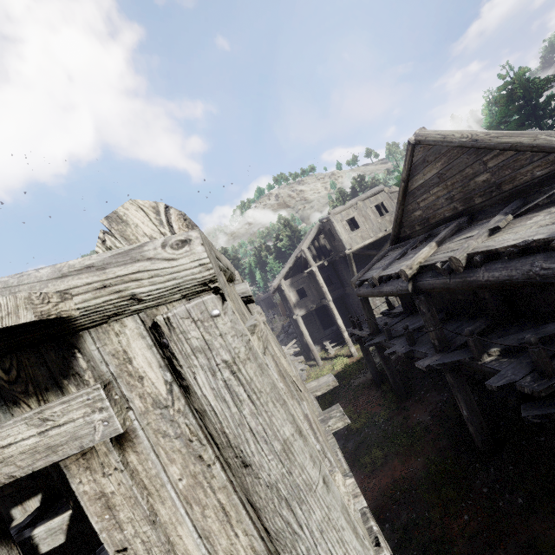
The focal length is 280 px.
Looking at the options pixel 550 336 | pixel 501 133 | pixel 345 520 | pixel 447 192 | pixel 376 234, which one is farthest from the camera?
pixel 376 234

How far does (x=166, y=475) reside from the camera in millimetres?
1268

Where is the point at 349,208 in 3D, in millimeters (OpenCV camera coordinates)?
(5060, -4876, 19625)

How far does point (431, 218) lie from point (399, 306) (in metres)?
6.51

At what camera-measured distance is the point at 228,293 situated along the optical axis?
1.66 metres

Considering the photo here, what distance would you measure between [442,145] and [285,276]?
18536mm

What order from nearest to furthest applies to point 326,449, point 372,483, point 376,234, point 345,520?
point 345,520
point 326,449
point 372,483
point 376,234

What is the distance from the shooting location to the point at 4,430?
115cm

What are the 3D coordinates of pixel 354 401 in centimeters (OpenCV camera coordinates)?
(418, 678, 1511)

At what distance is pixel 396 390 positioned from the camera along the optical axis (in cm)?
1256

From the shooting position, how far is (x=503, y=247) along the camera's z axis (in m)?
5.31

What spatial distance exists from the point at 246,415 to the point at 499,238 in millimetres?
6882

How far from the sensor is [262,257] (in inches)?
2955

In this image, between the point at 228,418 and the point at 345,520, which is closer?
the point at 228,418

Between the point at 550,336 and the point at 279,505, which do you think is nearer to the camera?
the point at 279,505

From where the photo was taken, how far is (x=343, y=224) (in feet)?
63.8

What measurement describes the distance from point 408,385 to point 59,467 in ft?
43.4

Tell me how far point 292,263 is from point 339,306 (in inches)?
249

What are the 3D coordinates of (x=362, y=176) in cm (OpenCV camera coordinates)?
(2187, -2587, 7106)

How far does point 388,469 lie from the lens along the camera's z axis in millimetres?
9836

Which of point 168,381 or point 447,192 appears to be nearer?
point 168,381

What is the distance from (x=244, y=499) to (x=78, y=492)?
722mm

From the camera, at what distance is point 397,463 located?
980 centimetres
